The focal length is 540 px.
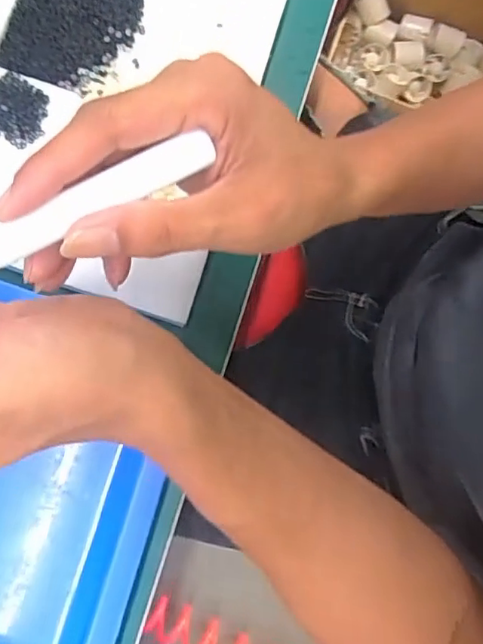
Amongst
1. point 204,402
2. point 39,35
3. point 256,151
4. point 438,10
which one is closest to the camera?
point 256,151

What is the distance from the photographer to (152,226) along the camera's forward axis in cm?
18.6

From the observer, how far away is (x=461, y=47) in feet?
3.305

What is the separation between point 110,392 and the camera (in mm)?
200

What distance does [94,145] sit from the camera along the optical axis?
0.563 feet

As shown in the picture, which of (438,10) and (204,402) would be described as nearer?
(204,402)

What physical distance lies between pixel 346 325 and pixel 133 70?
11.40 inches

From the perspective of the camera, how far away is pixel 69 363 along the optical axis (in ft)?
0.623

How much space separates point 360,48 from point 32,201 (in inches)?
39.45

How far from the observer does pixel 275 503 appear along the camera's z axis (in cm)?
25.9

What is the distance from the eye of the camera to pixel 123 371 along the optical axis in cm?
20.4

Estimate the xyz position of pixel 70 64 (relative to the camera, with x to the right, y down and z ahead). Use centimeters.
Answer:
(-10.7, -15.9, 30.1)

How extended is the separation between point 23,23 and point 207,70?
193 millimetres

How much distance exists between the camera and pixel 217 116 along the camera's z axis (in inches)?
7.21

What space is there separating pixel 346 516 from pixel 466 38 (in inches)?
40.50

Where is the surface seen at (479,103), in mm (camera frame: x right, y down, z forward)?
(146, -136, 327)

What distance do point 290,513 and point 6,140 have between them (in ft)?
0.780

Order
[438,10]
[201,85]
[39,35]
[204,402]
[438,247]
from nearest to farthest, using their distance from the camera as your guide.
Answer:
[201,85], [204,402], [39,35], [438,247], [438,10]

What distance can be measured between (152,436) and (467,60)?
3.523 feet

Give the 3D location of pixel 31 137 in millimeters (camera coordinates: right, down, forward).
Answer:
(-123, -106, 289)

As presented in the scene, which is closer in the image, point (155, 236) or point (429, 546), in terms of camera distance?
point (155, 236)

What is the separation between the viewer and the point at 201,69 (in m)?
0.179

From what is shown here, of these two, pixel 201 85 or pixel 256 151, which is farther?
pixel 256 151
